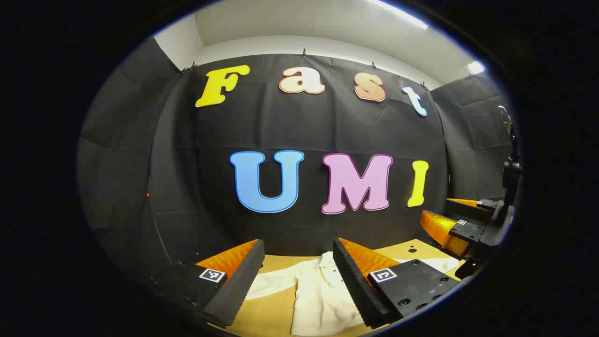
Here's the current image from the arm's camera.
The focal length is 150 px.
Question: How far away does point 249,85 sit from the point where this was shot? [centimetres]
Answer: Depth: 63.2 cm.

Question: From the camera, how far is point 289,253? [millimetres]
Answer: 687 mm, roughly.

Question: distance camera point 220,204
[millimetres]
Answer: It's roughly 650 mm from the lens.

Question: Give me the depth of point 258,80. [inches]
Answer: Somewhere near 24.9 in.

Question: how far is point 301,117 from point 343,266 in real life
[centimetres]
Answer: Straight line: 65.9 cm.

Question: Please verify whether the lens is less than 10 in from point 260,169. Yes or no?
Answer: no

